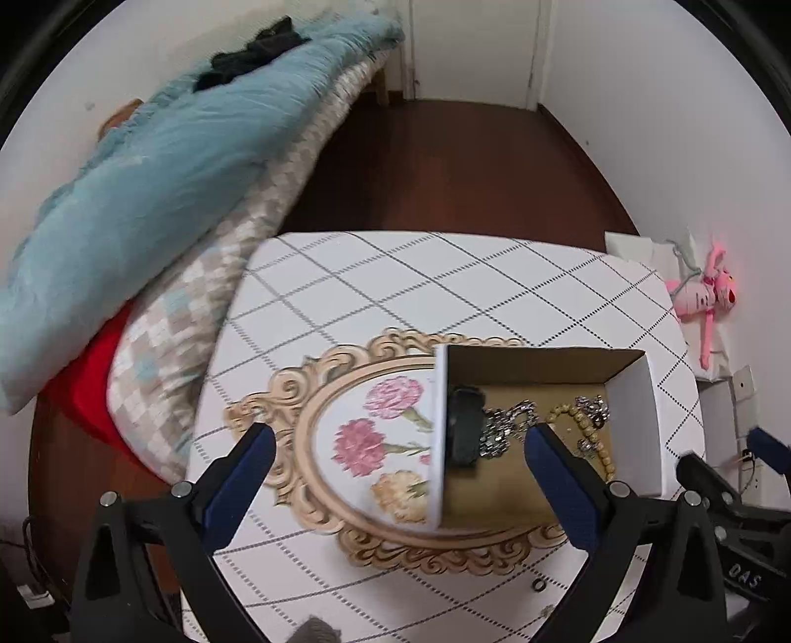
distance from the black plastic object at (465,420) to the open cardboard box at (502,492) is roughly 8 cm
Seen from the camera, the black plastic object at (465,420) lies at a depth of 19 cm.
